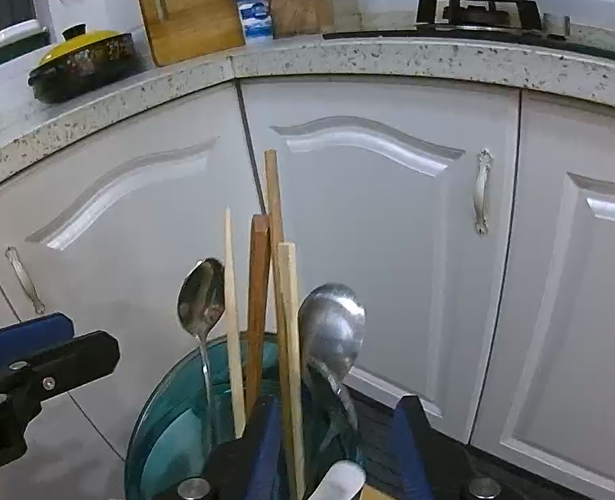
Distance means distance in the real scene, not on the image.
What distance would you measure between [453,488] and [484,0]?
73.2 centimetres

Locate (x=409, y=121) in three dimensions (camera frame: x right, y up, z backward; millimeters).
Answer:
(123, 161, -494)

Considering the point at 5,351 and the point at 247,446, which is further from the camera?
the point at 5,351

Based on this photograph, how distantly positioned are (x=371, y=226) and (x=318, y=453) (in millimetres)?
462

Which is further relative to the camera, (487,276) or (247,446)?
(487,276)

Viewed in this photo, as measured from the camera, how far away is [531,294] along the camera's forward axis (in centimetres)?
48.6

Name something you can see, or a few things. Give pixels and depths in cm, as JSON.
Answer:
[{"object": "cup", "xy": [184, 425], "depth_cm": 21.1}, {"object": "speckled counter", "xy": [395, 57], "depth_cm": 43.7}, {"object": "small spoon", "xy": [201, 296], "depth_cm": 19.8}, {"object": "big spoon", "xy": [334, 323], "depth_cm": 19.2}, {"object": "chopping board", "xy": [191, 3], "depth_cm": 79.7}]

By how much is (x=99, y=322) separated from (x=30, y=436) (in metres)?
0.219

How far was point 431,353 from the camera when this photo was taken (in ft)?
2.196

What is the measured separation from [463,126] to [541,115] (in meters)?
0.095

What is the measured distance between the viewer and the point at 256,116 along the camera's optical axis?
2.193 ft

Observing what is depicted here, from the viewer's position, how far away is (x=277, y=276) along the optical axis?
0.194 metres

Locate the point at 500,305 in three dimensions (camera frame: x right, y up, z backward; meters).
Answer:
(0.265, -0.072, -0.532)

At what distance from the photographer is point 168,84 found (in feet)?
1.776

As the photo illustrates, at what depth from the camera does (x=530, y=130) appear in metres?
0.395

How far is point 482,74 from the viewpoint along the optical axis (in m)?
0.379

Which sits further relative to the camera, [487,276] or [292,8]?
[292,8]

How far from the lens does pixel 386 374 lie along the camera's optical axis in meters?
0.791
